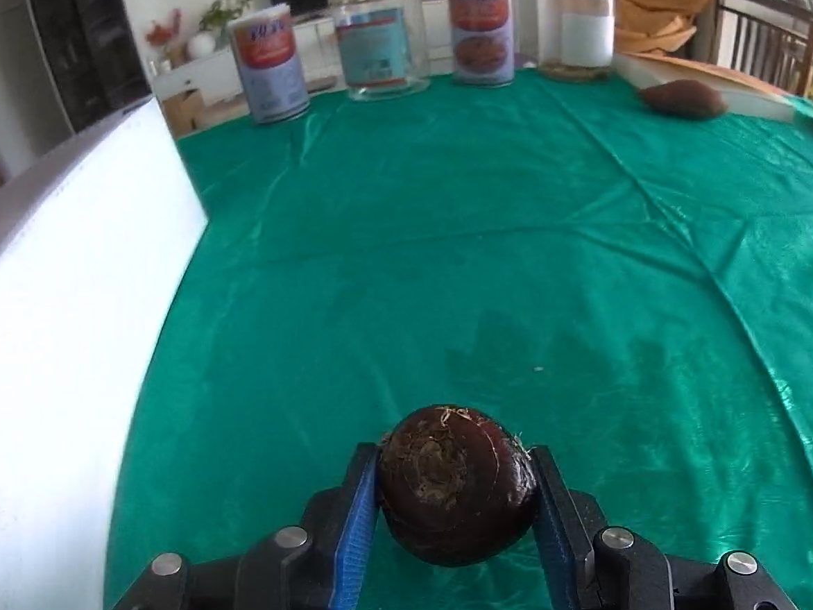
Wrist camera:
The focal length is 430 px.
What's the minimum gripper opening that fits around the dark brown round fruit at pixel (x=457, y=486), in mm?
About 39 millimetres, judging by the image.
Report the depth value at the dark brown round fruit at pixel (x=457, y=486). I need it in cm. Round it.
Around 10 centimetres.
